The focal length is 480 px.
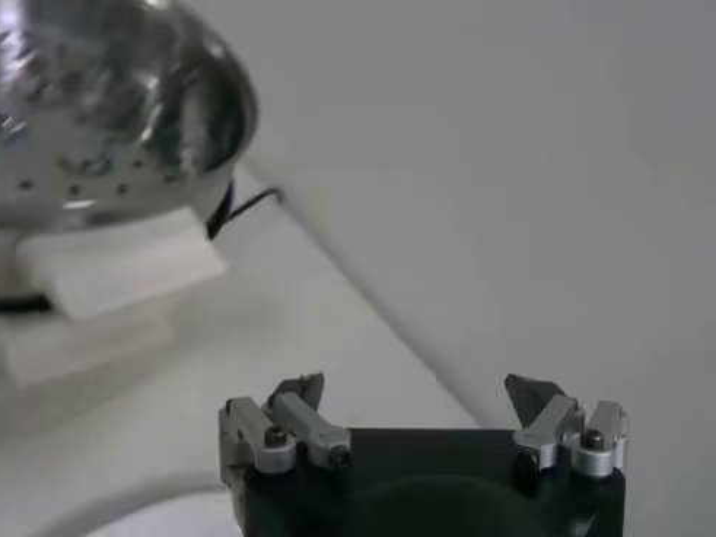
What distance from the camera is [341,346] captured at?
50.5 centimetres

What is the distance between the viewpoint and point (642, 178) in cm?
38.7

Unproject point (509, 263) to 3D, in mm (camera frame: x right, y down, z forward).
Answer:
(156, -5, 486)

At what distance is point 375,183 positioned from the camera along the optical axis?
0.564 m

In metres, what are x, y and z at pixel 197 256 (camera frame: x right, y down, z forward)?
(-0.086, -0.007, 0.267)

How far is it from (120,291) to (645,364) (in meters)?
0.436

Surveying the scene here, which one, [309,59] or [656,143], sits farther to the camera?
[309,59]

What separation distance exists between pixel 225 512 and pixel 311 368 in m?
0.162

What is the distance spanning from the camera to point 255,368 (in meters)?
0.446

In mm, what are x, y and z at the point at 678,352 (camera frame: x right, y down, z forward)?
(288, 75, 410)

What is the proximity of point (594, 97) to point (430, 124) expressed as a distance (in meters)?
0.162

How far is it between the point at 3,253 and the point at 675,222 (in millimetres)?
449

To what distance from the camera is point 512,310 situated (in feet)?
1.632

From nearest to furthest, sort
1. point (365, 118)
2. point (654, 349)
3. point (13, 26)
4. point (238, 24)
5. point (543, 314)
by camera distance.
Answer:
1. point (13, 26)
2. point (654, 349)
3. point (543, 314)
4. point (365, 118)
5. point (238, 24)

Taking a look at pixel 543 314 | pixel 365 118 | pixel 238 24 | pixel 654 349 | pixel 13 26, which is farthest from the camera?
pixel 238 24

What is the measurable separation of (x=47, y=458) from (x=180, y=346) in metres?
0.125

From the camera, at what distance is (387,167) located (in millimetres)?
547

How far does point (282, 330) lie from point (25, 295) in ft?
0.863

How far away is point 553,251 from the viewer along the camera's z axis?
0.454 meters

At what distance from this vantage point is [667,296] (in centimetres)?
40.3

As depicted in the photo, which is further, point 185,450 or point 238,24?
point 238,24

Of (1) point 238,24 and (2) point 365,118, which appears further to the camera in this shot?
(1) point 238,24

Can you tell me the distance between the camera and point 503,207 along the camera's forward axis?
1.550 ft
